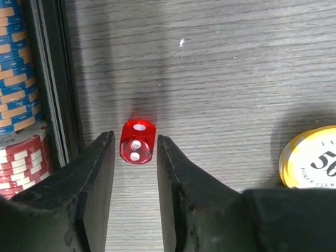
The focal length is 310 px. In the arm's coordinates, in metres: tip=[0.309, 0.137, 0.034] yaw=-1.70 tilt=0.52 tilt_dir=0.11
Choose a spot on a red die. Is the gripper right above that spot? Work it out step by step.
Red die: at (137, 140)
Going straight down, the gripper lands at: (133, 141)
Error right in the image ≈ 0.002 m
Error up in the image ≈ 0.001 m
Image right, in the arm's axes = (cos(yaw), sin(yaw)) = (cos(-1.70), sin(-1.70)) = (-0.129, -0.992)
Image up, in the arm's axes = (-sin(yaw), cos(yaw)) = (0.992, -0.129)
Move = error right * image right + error up * image up = 0.002 * (-0.129, -0.992) + 0.001 * (0.992, -0.129) = (0.001, -0.002) m
Goal = tip + move = (0.309, 0.137) + (0.001, -0.002) = (0.310, 0.135) m
Length of the move = sqrt(0.001^2 + (-0.002)^2) = 0.002 m
Lined up (within 0.02 m)? 0.002 < 0.02, so yes
